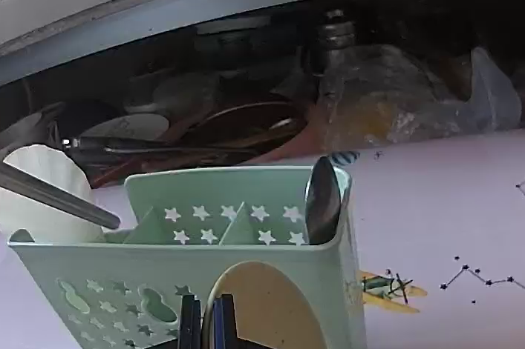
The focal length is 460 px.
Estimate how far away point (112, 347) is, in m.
0.268
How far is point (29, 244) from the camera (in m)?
0.231
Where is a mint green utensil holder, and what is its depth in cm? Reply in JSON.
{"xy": [116, 289], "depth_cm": 22.5}
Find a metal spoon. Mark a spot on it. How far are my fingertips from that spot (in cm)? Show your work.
Where the fingertips would meet: pixel (218, 325), depth ≈ 12.9 cm
Metal spoon: pixel (322, 195), depth ≈ 16.4 cm
Forward = object depth - fingertip depth = 16.4 - 12.9 = 3.5 cm
Right of the fingertips ≈ 3.8 cm
Down from the fingertips ≈ -3.8 cm
Total distance = sqrt(forward^2 + right^2 + down^2) = sqrt(3.5^2 + 3.8^2 + (-3.8)^2) = 6.4 cm
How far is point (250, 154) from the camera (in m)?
0.703
